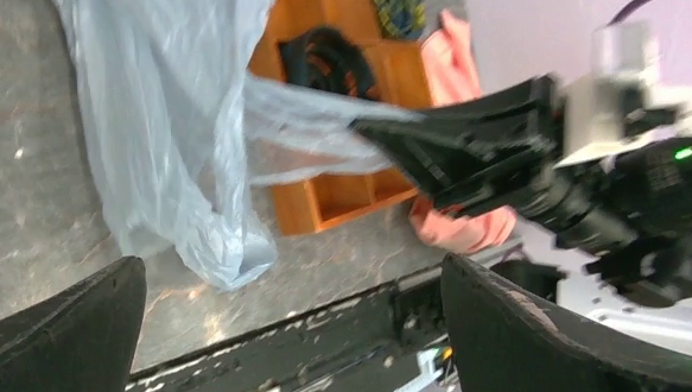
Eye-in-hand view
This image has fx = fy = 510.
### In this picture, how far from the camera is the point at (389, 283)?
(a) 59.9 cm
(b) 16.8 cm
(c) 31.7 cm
a

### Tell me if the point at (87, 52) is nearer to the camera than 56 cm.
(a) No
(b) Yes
b

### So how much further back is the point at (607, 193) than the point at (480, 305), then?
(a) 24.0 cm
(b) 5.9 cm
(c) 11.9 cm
a

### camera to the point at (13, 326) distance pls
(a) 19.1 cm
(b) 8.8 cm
b

